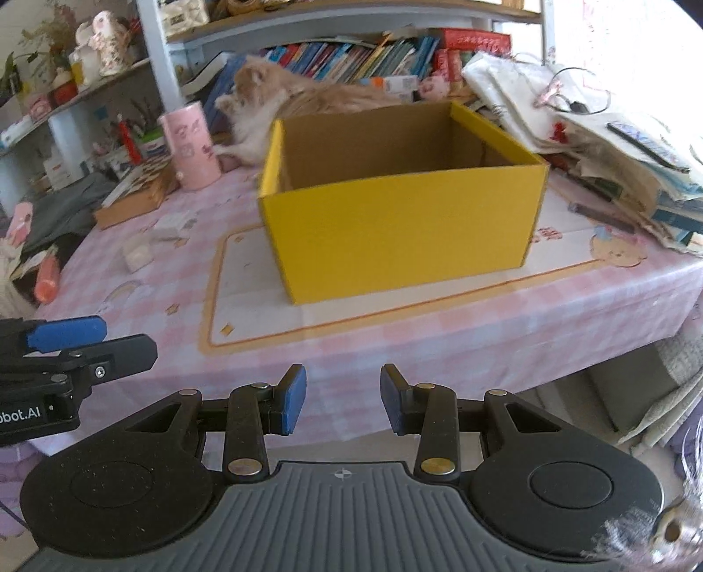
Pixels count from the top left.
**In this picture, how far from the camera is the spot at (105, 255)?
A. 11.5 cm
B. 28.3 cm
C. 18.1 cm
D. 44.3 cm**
D

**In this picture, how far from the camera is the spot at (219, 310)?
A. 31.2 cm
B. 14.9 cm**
A

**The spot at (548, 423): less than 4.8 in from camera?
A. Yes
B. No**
A

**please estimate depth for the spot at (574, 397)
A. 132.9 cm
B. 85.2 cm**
B

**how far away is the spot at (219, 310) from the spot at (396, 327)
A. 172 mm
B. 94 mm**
A

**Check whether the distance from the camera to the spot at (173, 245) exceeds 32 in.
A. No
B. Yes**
A

